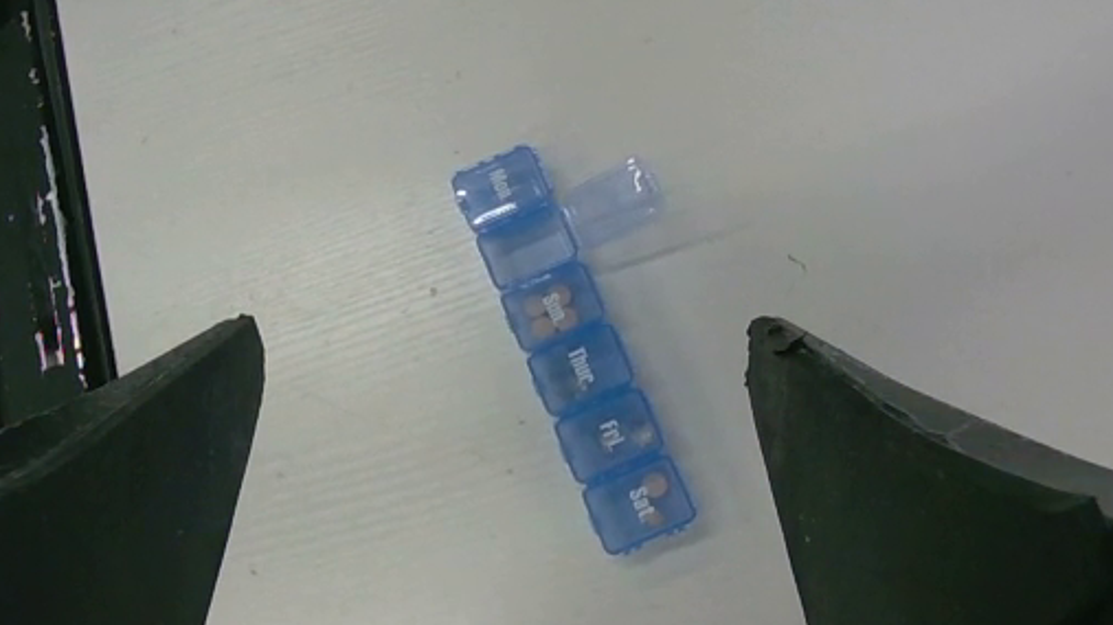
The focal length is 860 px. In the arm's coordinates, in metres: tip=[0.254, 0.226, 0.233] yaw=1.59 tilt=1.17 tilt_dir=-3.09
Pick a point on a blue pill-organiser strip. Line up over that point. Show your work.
Blue pill-organiser strip: at (637, 498)
Going straight down, the gripper lands at: (553, 417)
Offset right in the picture ≈ 0.032 m
Offset up in the picture ≈ -0.032 m
Picture right, in the arm's axes = (cos(yaw), sin(yaw)) = (cos(1.59), sin(1.59)) = (-0.019, 1.000)
Picture up, in the arm's axes = (-sin(yaw), cos(yaw)) = (-1.000, -0.019)
Move = offset right × picture right + offset up × picture up = 0.032 × (-0.019, 1.000) + (-0.032) × (-1.000, -0.019) = (0.031, 0.033) m
Goal = tip + move = (0.254, 0.226) + (0.031, 0.033) = (0.285, 0.259) m
Distance to move = √(0.031² + 0.033²) = 0.045 m
Lined up before moving (within 0.02 m)? 0.045 ≥ 0.02, so no
